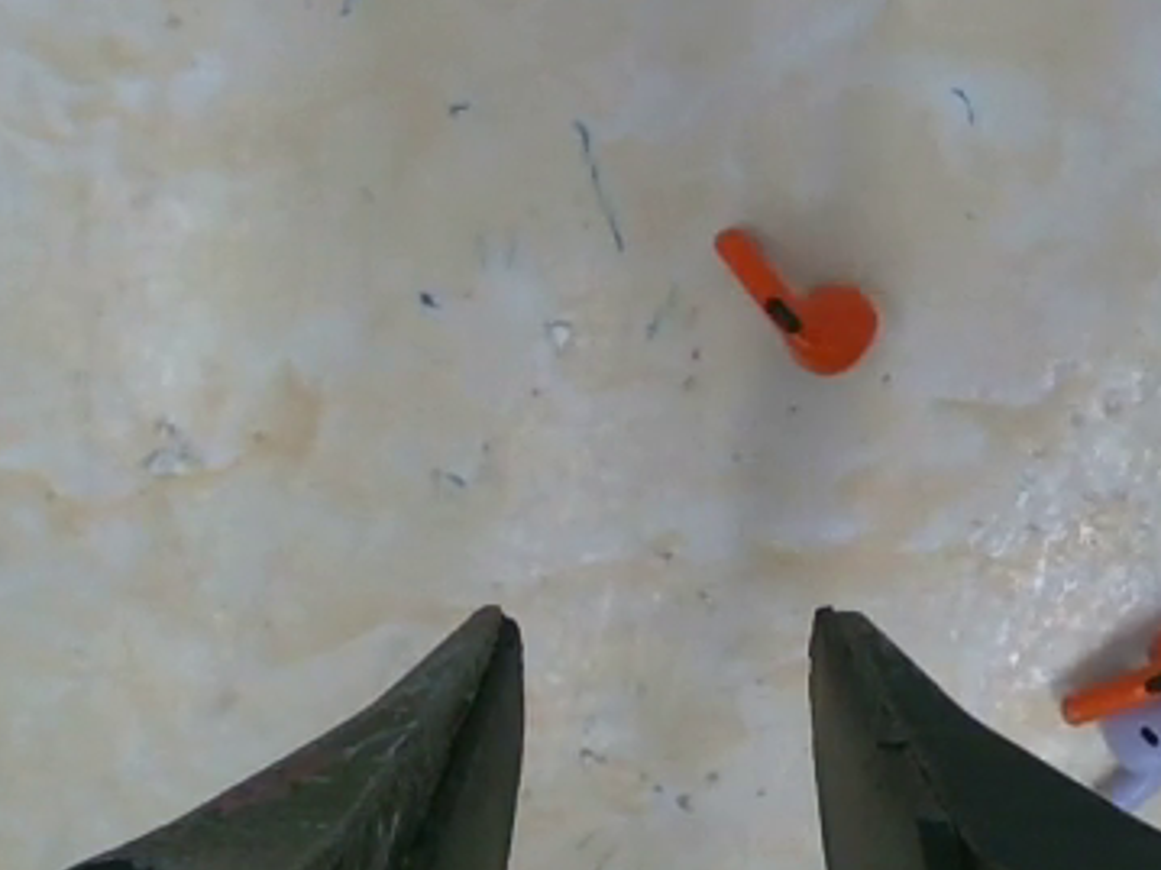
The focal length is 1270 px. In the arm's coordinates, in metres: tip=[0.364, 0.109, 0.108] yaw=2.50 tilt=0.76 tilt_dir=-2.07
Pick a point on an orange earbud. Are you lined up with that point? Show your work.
Orange earbud: at (829, 321)
Going straight down, the gripper lands at: (743, 509)
Offset right in the picture ~ 0.015 m
Offset up in the picture ~ 0.035 m
Picture right, in the arm's axes = (cos(yaw), sin(yaw)) = (cos(2.50), sin(2.50)) = (-0.801, 0.598)
Picture up, in the arm's axes = (-sin(yaw), cos(yaw)) = (-0.598, -0.801)
Move = offset right * picture right + offset up * picture up = 0.015 * (-0.801, 0.598) + 0.035 * (-0.598, -0.801) = (-0.033, -0.019) m
Target = tip + move = (0.364, 0.109) + (-0.033, -0.019) = (0.331, 0.090) m
Distance to move = sqrt((-0.033)**2 + (-0.019)**2) = 0.038 m
Lined up (within 0.02 m)? 0.038 >= 0.02, so no
